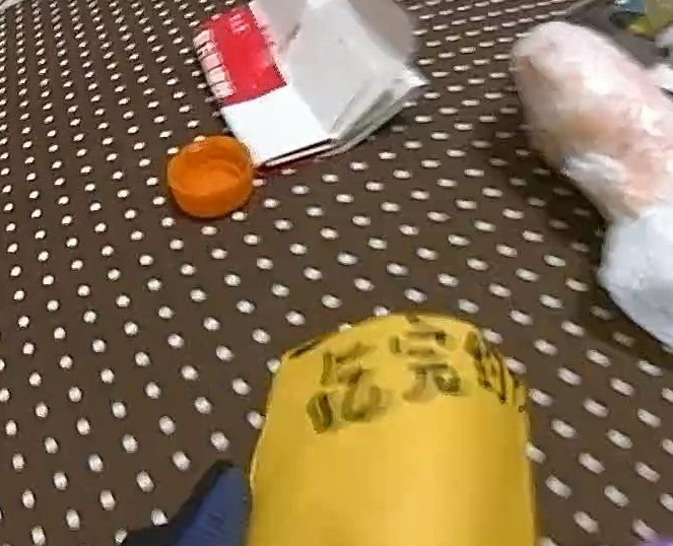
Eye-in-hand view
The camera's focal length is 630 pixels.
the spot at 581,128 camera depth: 177mm.
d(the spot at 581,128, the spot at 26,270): 192mm.
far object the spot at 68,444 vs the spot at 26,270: The spot at 26,270.
